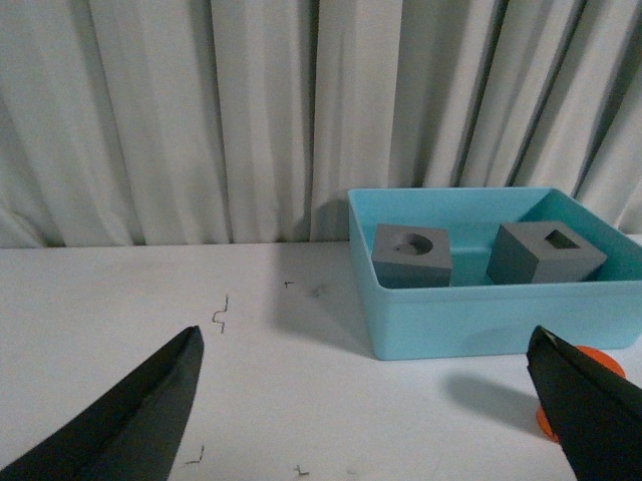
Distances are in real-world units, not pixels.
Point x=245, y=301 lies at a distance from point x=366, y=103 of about 0.296 m.
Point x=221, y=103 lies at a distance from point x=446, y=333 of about 0.381 m.
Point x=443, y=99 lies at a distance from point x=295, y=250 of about 0.299 m.
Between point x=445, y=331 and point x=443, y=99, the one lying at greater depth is point x=443, y=99.
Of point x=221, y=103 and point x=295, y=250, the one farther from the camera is point x=295, y=250.
